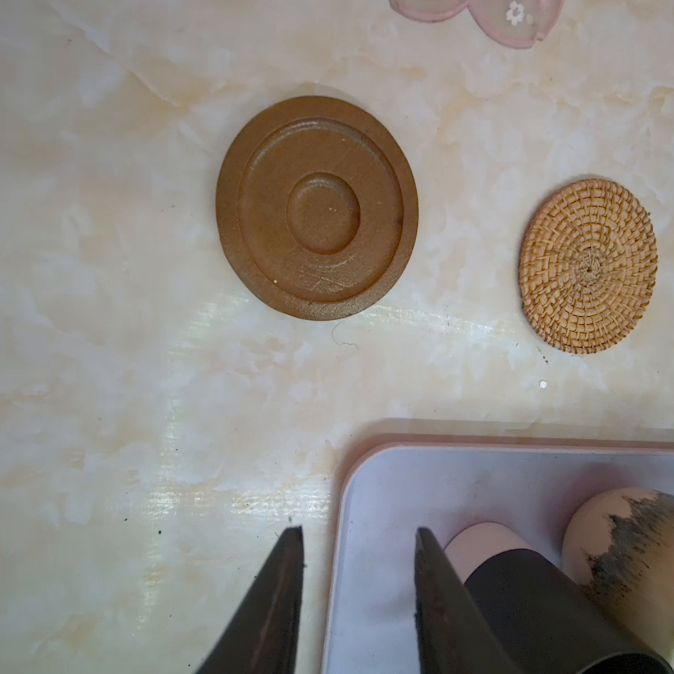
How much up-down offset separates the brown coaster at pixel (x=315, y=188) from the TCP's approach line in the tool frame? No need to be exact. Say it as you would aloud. Up: six centimetres
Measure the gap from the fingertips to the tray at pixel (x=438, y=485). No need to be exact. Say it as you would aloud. Seventeen centimetres
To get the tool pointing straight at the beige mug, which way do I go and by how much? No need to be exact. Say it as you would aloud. Right: seventeen centimetres, down: eleven centimetres
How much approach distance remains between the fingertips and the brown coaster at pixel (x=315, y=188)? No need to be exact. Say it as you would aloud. Sixteen centimetres
